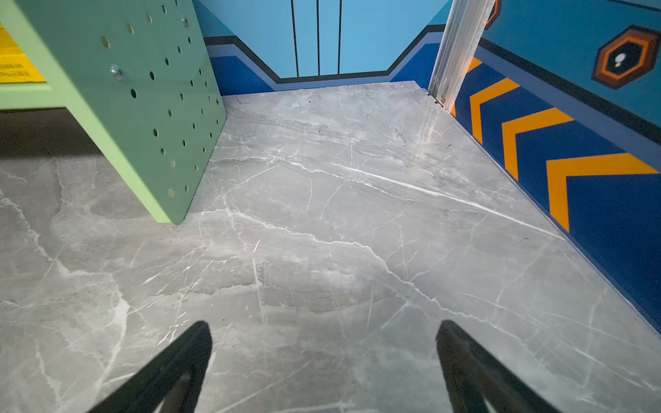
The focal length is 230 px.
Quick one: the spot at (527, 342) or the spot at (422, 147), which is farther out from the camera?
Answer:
I think the spot at (422, 147).
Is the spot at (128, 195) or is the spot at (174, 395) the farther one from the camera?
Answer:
the spot at (128, 195)
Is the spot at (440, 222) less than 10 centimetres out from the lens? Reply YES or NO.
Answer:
NO
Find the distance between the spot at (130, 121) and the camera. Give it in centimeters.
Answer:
Its depth is about 16.3 centimetres.
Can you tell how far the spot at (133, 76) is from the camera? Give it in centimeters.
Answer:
The spot at (133, 76) sits about 16.6 centimetres away.
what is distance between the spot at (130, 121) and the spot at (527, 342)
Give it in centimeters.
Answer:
30.9 centimetres
